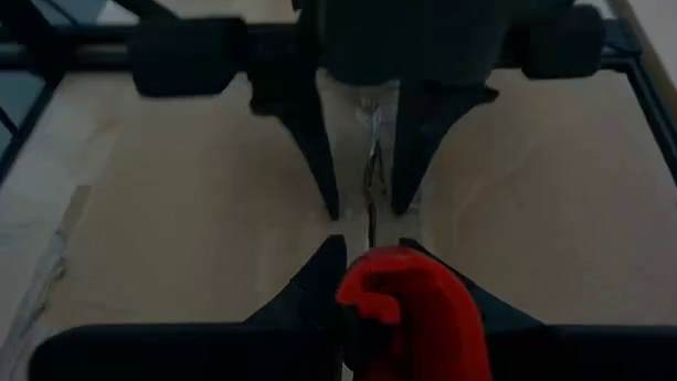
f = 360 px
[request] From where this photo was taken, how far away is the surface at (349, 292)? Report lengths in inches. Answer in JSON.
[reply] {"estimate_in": 2.8}
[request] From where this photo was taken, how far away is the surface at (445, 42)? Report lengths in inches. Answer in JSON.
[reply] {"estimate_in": 3.8}
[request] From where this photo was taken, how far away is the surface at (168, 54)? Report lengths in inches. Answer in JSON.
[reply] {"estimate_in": 5.2}
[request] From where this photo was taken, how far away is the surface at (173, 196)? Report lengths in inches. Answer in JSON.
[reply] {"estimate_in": 15.0}
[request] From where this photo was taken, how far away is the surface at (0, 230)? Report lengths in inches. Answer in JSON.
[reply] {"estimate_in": 14.7}
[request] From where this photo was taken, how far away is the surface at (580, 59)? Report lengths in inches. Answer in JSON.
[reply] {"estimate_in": 6.0}
